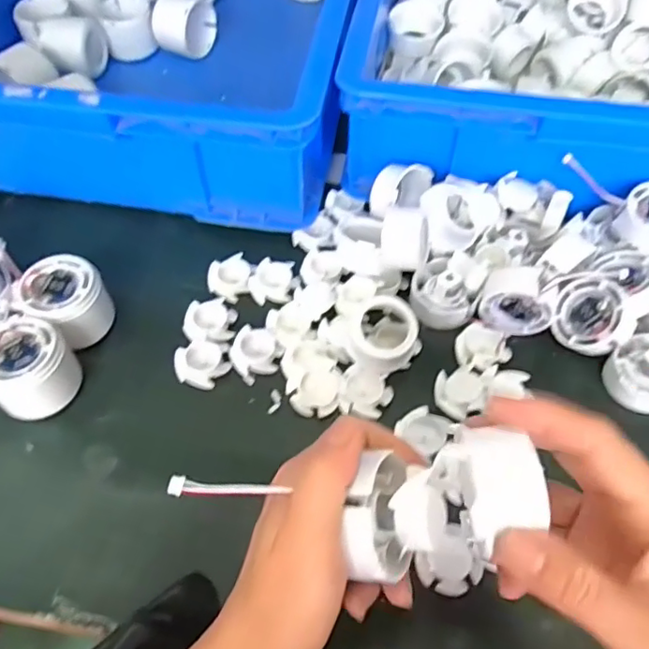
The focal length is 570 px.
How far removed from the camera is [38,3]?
65.5 cm

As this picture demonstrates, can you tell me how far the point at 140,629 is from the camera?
0.268 meters

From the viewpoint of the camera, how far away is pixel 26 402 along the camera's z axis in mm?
383

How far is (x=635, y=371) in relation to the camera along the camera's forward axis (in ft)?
1.369

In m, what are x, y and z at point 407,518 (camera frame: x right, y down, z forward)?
(0.034, 0.079, 0.231)

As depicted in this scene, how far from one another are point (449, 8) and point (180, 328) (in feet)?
1.368

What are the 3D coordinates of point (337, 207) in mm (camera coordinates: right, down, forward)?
(11, -105, 524)

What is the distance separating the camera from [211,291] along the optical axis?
1.565 feet

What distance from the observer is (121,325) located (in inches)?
18.08

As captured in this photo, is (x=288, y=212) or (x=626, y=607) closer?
(x=626, y=607)

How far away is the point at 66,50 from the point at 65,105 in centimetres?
20.9

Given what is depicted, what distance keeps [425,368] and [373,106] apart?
0.206 metres

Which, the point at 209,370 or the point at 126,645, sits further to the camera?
the point at 209,370

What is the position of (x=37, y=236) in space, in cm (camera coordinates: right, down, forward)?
(-25.8, -7.8, 51.5)

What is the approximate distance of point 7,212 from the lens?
1.751 feet

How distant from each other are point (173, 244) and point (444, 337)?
0.250 metres

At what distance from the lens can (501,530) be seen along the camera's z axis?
0.707 feet

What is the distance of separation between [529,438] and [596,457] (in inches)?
0.99

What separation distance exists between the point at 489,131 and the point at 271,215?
190 mm

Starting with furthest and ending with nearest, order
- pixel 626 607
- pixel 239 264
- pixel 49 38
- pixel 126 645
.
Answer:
pixel 49 38 > pixel 239 264 > pixel 126 645 > pixel 626 607

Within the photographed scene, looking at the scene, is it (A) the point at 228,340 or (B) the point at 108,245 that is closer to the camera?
(A) the point at 228,340

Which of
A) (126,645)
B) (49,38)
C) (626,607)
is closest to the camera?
(626,607)

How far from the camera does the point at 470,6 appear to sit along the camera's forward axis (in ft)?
1.908
